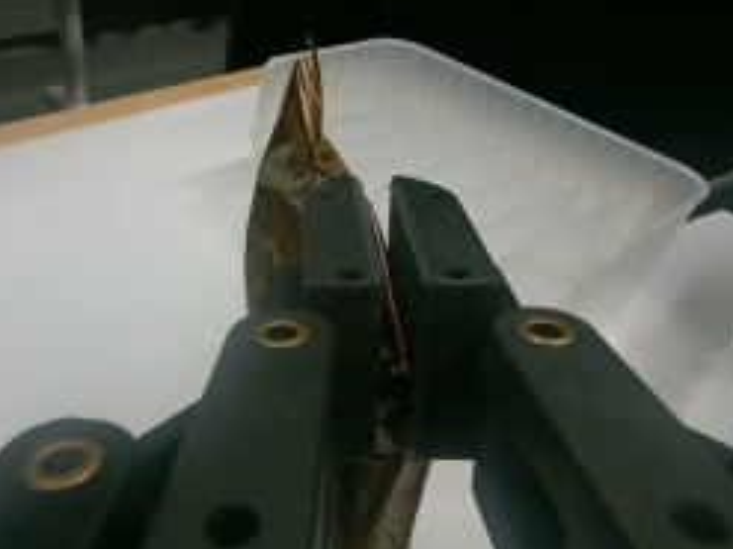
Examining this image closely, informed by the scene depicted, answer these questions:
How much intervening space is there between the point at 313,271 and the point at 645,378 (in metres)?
0.324

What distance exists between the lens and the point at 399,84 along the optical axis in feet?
1.520

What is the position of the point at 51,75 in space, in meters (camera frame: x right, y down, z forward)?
(-1.018, -0.643, 2.005)

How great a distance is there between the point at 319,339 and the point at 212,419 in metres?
0.017

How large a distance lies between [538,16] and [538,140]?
1.016 m

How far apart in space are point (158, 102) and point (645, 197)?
0.410 metres

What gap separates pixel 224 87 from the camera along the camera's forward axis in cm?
61.2

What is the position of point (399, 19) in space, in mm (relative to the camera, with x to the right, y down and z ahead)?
(76, -605, 1511)

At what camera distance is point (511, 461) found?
7.9 centimetres

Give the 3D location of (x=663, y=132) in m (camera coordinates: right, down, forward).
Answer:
(0.546, -0.264, 1.206)

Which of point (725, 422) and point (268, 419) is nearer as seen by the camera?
point (268, 419)

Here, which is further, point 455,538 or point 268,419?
point 455,538

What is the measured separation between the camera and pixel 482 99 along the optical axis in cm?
43.0

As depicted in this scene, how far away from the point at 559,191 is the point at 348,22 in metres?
1.348

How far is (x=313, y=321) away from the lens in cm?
7.7

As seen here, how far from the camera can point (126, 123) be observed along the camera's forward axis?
0.488m

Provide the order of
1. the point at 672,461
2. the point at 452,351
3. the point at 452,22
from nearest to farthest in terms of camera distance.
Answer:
the point at 672,461
the point at 452,351
the point at 452,22

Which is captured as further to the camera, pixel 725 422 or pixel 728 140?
pixel 728 140

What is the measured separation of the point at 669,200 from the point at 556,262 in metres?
0.069

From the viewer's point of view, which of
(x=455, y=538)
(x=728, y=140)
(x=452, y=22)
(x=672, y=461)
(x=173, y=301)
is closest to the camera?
(x=672, y=461)

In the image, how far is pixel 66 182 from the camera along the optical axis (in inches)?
16.09

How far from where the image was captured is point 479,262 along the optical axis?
0.089 meters

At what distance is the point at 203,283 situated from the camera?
0.354 metres
